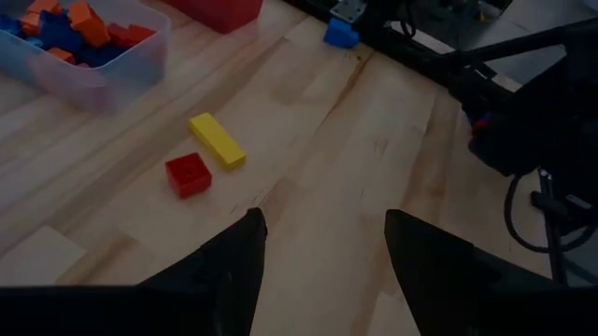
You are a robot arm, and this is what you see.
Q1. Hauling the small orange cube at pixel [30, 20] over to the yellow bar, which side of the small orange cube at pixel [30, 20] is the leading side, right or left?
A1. Right.

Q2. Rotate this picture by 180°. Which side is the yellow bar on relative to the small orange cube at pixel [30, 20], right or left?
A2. Left.

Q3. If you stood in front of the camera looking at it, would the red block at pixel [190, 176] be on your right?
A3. Yes.

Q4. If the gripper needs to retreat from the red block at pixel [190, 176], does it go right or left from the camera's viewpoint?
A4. Right.

